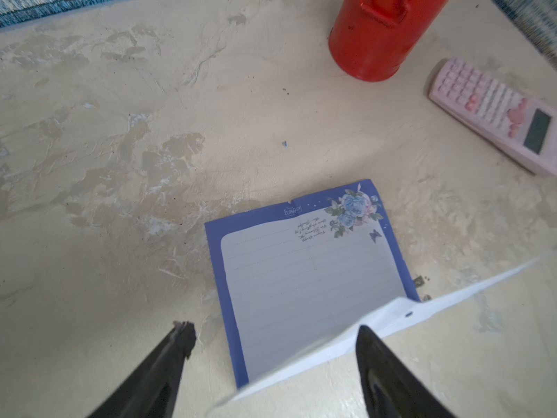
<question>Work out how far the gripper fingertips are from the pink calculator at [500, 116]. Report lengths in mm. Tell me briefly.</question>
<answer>approx 329 millimeters</answer>
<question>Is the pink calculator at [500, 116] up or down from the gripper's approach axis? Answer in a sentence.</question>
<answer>Go up.</answer>
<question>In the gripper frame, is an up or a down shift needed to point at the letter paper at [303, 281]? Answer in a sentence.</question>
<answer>Move down.</answer>
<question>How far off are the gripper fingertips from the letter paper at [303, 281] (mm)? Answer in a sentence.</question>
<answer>It's 104 millimeters.</answer>
